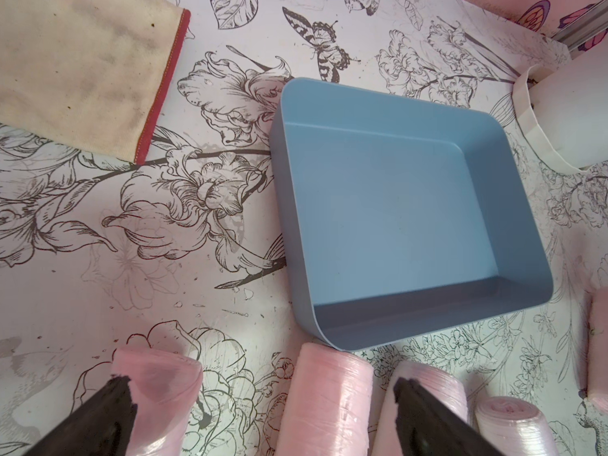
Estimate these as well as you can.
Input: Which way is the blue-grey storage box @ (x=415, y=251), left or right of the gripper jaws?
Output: right
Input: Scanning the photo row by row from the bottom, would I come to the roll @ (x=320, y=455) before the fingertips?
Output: yes
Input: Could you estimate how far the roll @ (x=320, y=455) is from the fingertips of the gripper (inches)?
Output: around 3.1 in
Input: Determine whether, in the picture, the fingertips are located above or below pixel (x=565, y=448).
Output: above
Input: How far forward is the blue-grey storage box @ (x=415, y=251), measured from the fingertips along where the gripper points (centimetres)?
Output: around 16.2 cm
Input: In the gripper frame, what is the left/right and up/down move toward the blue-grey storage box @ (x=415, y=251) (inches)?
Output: right 5.5 in / down 1.5 in
